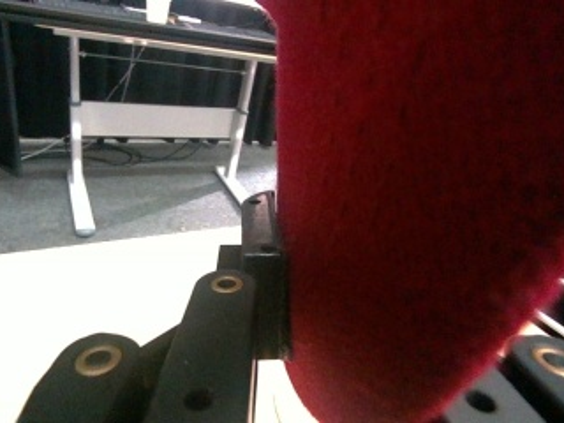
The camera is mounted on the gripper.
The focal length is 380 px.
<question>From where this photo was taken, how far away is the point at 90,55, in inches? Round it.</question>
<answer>61in.</answer>
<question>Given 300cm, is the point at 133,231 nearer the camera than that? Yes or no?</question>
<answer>Yes.</answer>
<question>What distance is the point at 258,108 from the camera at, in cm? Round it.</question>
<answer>222cm.</answer>
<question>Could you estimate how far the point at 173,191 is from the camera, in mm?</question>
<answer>1743mm.</answer>
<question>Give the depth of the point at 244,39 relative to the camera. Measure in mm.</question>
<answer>1129mm.</answer>
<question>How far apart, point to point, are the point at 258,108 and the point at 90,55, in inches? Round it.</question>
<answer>37in.</answer>
